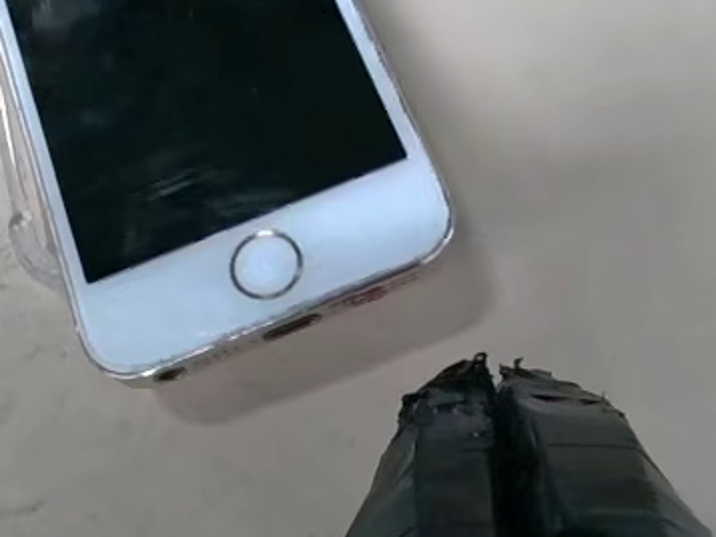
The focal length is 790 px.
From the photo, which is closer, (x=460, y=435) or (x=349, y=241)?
(x=460, y=435)

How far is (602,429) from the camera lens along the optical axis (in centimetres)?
7.5

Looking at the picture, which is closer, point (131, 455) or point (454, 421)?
point (454, 421)

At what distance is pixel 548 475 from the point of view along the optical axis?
6.7 cm

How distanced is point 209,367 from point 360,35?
61 millimetres

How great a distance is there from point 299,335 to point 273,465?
21mm

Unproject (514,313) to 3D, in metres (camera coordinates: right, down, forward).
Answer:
(0.025, 0.007, 0.126)

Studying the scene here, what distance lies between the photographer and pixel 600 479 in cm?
6.6

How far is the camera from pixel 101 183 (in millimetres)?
130

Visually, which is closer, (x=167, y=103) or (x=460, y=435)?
(x=460, y=435)

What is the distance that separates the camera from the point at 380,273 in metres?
0.122

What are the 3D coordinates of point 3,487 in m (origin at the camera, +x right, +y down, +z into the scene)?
(-0.055, 0.034, 0.124)

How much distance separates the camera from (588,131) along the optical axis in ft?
0.451

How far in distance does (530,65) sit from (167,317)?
77 mm

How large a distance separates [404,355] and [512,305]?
19mm

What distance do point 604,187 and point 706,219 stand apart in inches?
0.71

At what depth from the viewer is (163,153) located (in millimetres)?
130

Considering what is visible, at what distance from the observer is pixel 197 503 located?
0.120 metres

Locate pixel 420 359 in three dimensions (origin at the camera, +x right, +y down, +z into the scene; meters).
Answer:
(0.010, 0.015, 0.125)

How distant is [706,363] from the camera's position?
4.78 inches
